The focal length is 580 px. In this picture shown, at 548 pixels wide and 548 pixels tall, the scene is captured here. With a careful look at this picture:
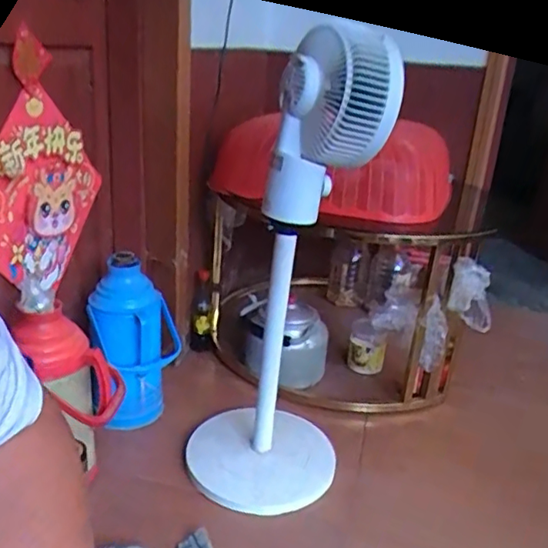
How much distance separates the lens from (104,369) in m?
1.03

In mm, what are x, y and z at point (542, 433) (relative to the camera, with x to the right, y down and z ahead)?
(552, 329, 1198)

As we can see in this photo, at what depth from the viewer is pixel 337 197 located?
1.18m

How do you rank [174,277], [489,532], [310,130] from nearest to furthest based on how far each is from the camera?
[310,130]
[489,532]
[174,277]

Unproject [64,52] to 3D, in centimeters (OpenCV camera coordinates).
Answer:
(-41.3, -43.5, 114.4)

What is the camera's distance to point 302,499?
108.2 cm

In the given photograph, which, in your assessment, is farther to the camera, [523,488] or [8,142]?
[523,488]

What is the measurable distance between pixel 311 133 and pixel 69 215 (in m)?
0.46

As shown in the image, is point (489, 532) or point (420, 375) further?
point (420, 375)

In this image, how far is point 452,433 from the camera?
1.19m

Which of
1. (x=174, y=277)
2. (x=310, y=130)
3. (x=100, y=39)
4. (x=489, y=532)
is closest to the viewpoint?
(x=310, y=130)

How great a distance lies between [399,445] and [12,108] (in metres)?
0.98

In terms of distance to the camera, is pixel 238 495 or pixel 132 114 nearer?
pixel 238 495

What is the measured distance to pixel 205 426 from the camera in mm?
1210

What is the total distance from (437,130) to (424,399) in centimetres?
61.7

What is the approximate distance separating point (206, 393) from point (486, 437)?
0.62 meters

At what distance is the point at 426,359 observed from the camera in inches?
52.48

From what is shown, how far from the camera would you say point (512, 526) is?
1.06 meters

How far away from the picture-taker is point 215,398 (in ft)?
4.39

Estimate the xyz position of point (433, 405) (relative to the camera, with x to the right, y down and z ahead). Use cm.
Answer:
(38.8, 31.9, 141.4)

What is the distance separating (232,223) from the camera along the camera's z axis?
4.942 feet

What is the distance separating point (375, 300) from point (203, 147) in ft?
2.59

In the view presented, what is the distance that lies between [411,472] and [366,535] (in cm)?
17.1
